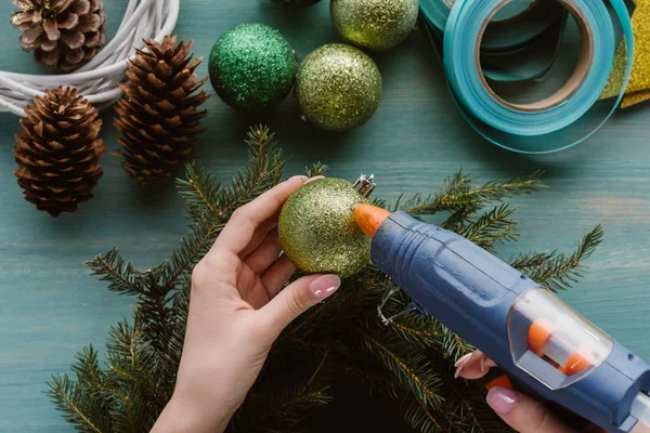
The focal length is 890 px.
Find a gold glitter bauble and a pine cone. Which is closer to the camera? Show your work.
Gold glitter bauble: pixel (324, 228), depth ≈ 51.0 cm
Pine cone: pixel (159, 109), depth ≈ 63.5 cm
Depths: 51.0 < 63.5
Answer: gold glitter bauble
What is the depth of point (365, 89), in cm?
63.8
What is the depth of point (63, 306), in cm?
69.0
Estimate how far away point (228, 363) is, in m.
0.54
